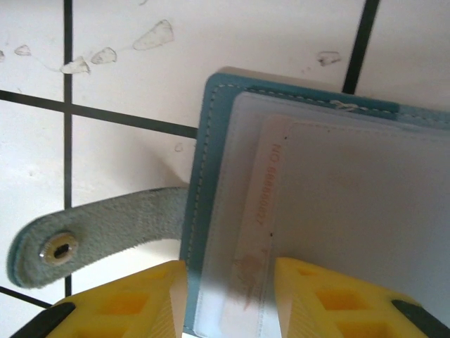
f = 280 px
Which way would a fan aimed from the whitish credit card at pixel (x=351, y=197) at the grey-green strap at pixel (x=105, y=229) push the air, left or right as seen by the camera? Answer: Left.
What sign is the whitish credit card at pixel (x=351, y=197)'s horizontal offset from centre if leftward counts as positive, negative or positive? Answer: Negative.
